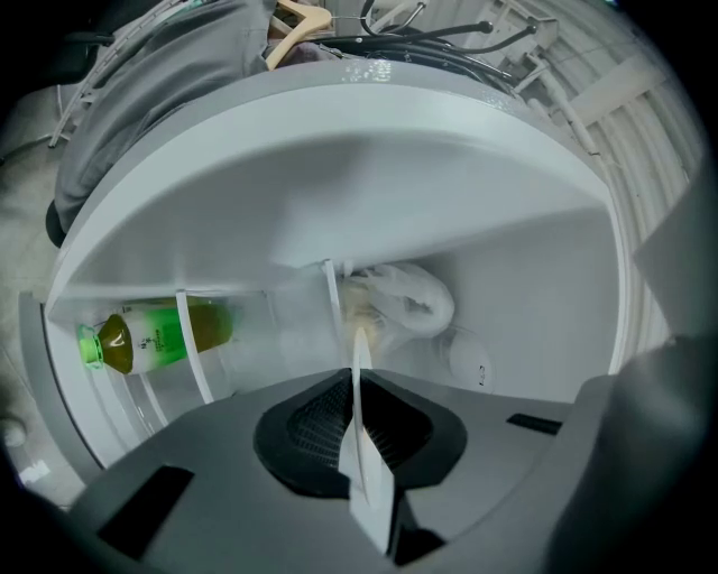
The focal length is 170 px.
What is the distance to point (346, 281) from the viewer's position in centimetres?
35.7

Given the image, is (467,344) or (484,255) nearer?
(484,255)

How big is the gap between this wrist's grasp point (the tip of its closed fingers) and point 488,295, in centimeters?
20.0

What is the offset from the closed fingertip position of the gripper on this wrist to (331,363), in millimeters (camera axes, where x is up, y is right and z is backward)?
(-162, -77, -333)

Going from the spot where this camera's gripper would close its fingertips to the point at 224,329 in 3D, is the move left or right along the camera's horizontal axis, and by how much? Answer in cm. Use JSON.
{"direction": "left", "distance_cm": 29.7}

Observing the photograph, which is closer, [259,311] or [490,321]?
[490,321]

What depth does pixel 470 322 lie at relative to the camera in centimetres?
24.2

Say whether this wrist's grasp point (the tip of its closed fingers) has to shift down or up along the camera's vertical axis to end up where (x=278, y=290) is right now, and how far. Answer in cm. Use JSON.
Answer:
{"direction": "up", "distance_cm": 4.1}

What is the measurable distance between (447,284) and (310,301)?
32.4 cm

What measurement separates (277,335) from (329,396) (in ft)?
1.364

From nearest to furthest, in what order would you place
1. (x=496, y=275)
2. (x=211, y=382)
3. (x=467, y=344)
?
(x=496, y=275), (x=467, y=344), (x=211, y=382)

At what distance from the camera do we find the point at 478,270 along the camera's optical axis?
0.687 ft

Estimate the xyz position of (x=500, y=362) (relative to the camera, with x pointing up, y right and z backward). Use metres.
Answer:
(-0.107, 0.202, -0.183)

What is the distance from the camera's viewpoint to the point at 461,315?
260 millimetres

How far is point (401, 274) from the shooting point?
0.882 ft

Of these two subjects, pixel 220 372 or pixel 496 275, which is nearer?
pixel 496 275

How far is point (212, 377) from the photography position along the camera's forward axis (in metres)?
0.362

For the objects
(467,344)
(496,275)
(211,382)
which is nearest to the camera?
(496,275)

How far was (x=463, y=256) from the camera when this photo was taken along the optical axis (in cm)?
22.7

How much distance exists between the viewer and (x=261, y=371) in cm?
42.4

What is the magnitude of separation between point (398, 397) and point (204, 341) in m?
0.359

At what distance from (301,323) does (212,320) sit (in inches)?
8.42

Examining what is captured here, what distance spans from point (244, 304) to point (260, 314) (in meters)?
0.057

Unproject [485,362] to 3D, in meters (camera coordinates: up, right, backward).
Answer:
(-0.117, 0.196, -0.208)

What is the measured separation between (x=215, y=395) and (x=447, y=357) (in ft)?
1.976

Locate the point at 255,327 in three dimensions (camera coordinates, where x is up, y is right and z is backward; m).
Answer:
(-0.117, -0.281, -0.425)

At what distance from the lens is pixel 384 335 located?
344 millimetres
